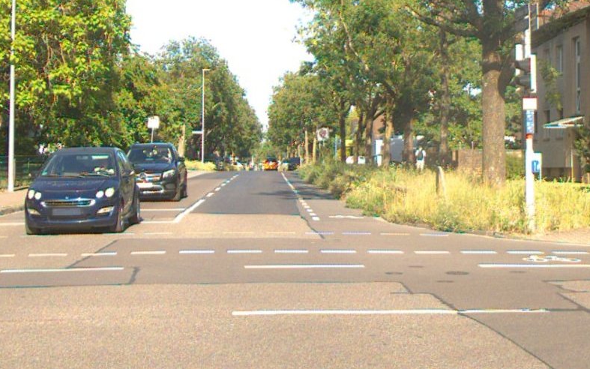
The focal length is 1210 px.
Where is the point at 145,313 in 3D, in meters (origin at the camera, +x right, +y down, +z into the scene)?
(-1.36, 1.12, 11.11)

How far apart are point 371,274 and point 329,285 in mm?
1206

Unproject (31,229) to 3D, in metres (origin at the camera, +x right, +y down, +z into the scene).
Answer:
(-4.87, 0.78, 22.39)

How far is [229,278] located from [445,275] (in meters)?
2.48

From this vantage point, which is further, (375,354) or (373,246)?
(373,246)

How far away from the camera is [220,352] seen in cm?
902

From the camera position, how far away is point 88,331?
1001 centimetres

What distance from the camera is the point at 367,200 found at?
2741 cm

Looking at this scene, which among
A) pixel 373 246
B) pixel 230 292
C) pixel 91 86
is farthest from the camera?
pixel 91 86

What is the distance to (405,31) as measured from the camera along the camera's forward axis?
44.7 meters

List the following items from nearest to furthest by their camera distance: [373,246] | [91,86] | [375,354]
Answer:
[375,354]
[373,246]
[91,86]

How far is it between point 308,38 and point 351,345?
53.6 meters

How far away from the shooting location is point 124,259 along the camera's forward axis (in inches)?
635

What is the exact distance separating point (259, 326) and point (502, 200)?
1246 cm

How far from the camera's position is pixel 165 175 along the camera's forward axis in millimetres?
34216

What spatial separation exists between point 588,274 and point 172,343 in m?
6.44

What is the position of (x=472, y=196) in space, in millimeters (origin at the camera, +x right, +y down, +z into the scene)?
(3331, 208, 22748)

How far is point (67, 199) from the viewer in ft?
69.1

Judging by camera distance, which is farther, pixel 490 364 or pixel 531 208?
pixel 531 208

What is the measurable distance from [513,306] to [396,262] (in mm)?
4080

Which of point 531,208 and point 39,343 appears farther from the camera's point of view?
point 531,208

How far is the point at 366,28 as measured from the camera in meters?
46.1

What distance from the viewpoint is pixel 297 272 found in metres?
14.3
